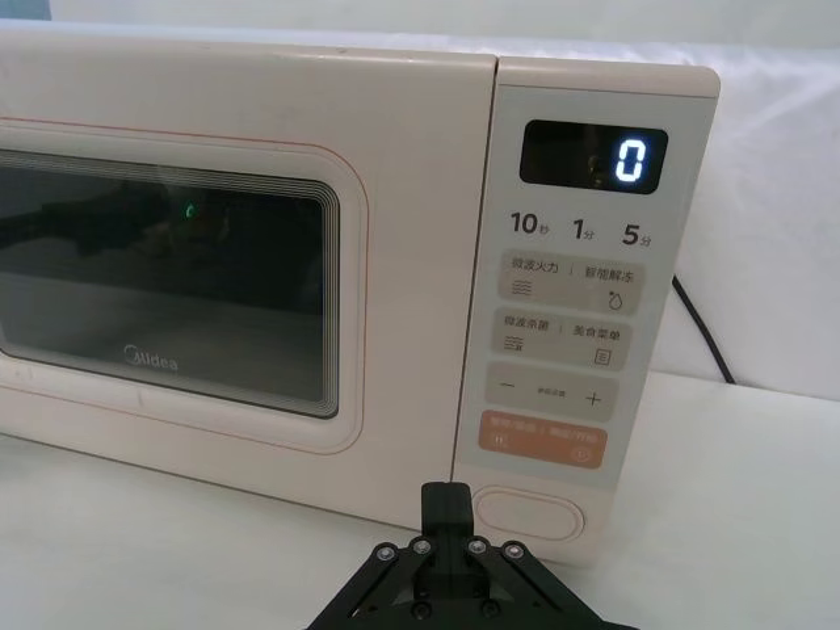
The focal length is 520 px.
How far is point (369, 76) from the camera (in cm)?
20.6
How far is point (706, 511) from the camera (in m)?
0.342
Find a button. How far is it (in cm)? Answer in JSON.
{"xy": [528, 516], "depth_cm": 26.6}
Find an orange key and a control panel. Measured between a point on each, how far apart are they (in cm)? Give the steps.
Orange key: at (544, 439), depth ≈ 24.8 cm
Control panel: at (571, 328), depth ≈ 22.5 cm
Gap in the image plane ≈ 5.4 cm
Depth gap = 24.8 - 22.5 = 2.3 cm
Straight-line distance = √(gap in the image plane² + depth gap²) = √(5.4² + 2.3²) = 5.9 cm
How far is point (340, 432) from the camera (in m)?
0.276
